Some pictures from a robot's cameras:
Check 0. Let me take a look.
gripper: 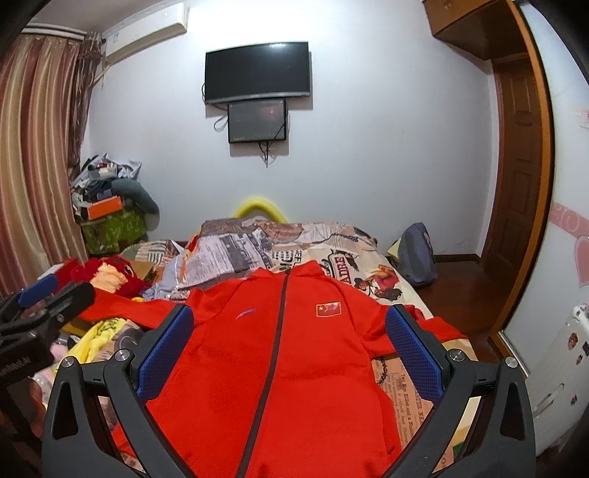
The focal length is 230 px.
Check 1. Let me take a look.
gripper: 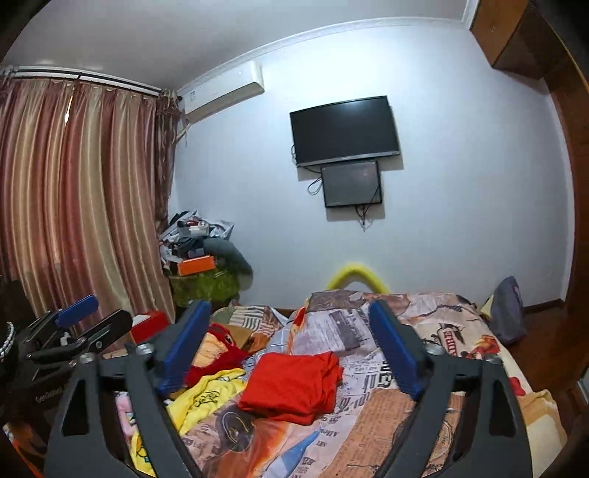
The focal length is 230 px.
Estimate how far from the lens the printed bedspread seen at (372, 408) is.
About 37.7 centimeters
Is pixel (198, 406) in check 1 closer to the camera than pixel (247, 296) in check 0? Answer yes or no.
Yes
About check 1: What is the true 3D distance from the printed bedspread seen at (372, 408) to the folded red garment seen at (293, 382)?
About 22.0 centimeters
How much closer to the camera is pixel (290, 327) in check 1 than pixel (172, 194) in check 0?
83.7 centimeters
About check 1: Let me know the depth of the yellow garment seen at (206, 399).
About 43.8 centimeters
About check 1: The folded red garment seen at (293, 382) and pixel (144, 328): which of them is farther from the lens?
Pixel (144, 328)
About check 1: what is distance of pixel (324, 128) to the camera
About 141.3 centimeters
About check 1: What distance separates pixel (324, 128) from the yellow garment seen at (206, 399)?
About 159.8 centimeters
